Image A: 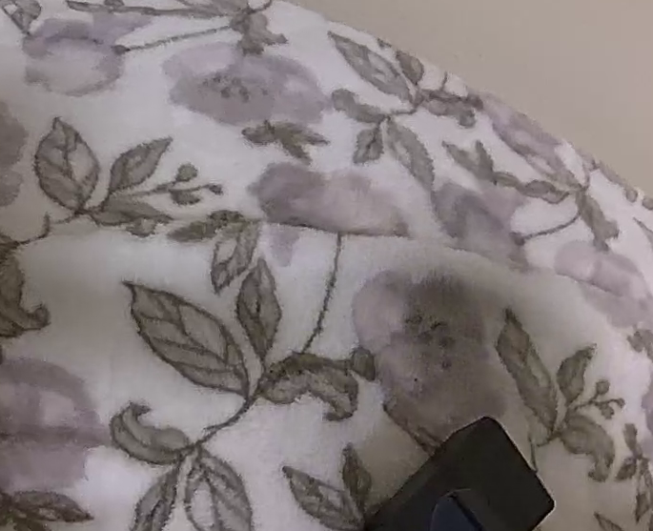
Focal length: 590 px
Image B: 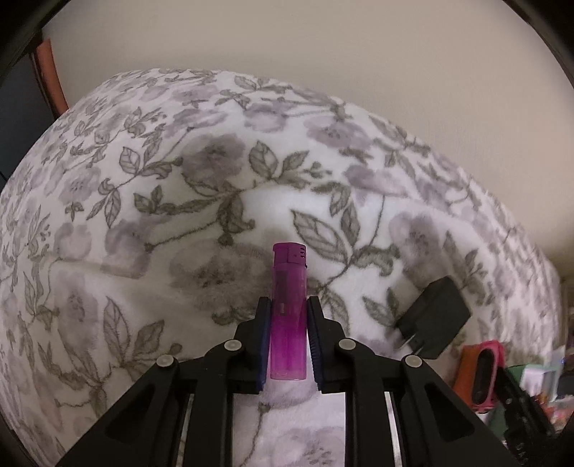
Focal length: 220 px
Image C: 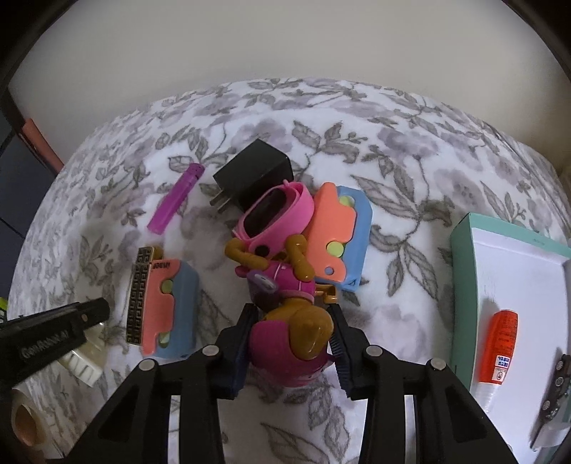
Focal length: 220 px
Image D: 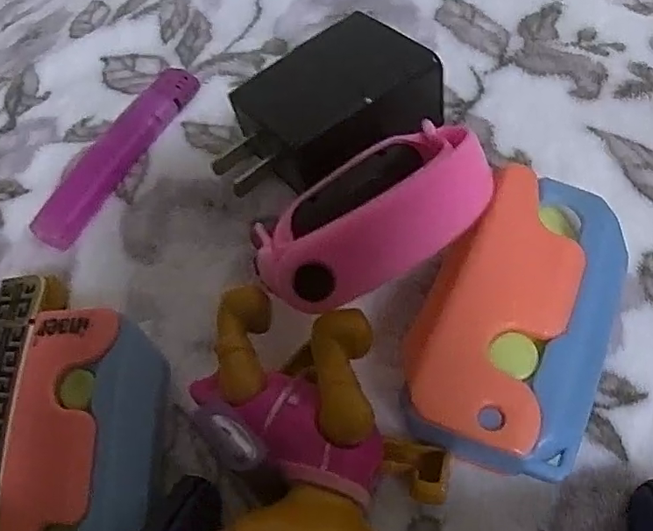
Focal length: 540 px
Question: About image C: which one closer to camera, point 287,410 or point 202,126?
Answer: Point 287,410, I think.

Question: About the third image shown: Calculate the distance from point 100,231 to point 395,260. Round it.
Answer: The distance is about 12 in.

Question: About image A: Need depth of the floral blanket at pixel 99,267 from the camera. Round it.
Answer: The camera is 8 in from the floral blanket at pixel 99,267.

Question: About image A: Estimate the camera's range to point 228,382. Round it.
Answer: Maybe 8 in.

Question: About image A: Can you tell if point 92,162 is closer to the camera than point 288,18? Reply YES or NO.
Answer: YES

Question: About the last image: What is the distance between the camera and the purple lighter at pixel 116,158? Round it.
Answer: It's about 7 in away.

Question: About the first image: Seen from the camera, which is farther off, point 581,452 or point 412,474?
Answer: The more distant is point 581,452.

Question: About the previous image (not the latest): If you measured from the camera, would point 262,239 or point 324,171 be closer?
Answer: point 262,239

